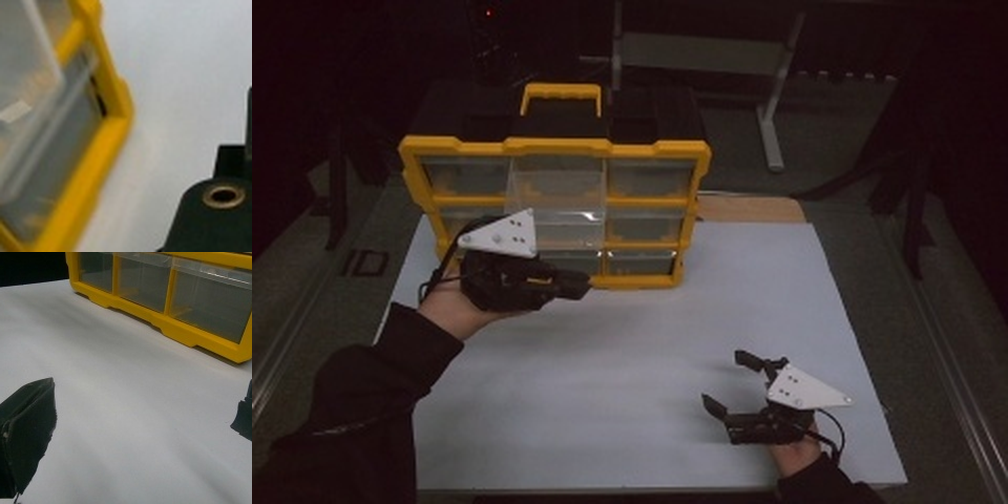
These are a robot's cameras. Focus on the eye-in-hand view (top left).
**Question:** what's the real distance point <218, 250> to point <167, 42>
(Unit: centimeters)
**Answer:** My estimate is 42.6 centimeters.

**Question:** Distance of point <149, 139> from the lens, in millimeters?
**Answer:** The depth is 410 millimeters.

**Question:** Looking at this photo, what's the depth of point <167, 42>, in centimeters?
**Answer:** Roughly 47.6 centimeters from the viewpoint.

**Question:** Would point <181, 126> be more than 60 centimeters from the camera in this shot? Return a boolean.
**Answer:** false

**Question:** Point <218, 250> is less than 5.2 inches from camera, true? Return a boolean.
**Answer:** true

